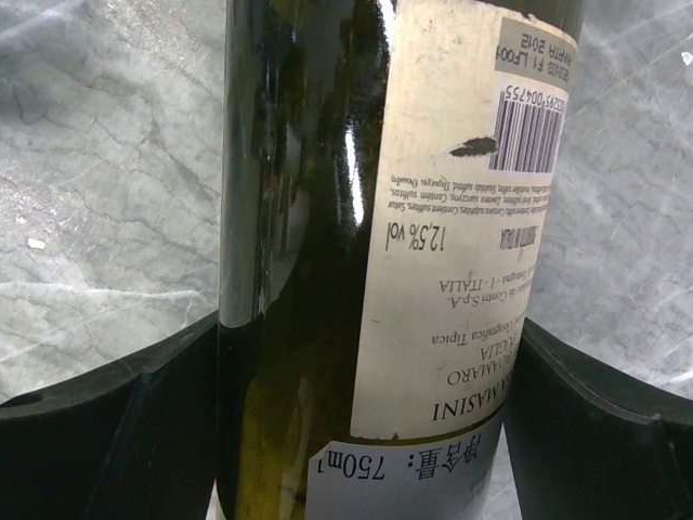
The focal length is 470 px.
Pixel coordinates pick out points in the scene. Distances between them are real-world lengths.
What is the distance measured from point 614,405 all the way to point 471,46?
6.2 centimetres

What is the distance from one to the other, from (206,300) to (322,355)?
0.079 m

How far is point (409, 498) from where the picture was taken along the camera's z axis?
9.5cm

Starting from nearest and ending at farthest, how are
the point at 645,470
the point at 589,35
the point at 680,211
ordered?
1. the point at 645,470
2. the point at 589,35
3. the point at 680,211

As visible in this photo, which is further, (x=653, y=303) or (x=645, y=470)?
(x=653, y=303)

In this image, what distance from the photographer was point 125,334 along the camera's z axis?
0.154m

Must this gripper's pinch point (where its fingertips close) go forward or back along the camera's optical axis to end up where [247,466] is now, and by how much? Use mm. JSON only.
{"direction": "back", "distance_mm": 49}

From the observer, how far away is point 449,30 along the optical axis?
73mm

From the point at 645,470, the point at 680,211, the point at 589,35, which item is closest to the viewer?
the point at 645,470

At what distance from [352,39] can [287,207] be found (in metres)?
0.029

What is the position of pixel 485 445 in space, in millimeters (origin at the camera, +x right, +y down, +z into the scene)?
(31, 41, 103)

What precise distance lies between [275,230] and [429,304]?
0.101 ft

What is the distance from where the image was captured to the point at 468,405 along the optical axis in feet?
0.311

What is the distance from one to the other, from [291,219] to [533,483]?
0.266 feet

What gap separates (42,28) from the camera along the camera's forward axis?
0.128 meters

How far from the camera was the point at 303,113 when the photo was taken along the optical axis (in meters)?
0.079

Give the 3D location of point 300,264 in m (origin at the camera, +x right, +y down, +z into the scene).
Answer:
(-0.008, 0.001, 0.084)

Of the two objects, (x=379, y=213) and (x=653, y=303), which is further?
(x=653, y=303)

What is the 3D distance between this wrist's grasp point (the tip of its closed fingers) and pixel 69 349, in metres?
0.093

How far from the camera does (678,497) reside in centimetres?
5.3

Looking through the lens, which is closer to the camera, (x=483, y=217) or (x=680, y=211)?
(x=483, y=217)

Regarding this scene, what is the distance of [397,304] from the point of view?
0.273 ft

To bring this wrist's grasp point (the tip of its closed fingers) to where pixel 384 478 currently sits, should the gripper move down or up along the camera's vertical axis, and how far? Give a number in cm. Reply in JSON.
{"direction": "down", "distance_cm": 2.5}

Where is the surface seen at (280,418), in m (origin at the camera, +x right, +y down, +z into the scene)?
(-0.013, 0.031, 0.093)

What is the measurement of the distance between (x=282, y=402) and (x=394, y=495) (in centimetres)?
3.0

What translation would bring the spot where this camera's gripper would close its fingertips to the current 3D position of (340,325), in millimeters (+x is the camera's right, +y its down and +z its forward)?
(-8, -6, -65)

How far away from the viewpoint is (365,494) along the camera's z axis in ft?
0.305
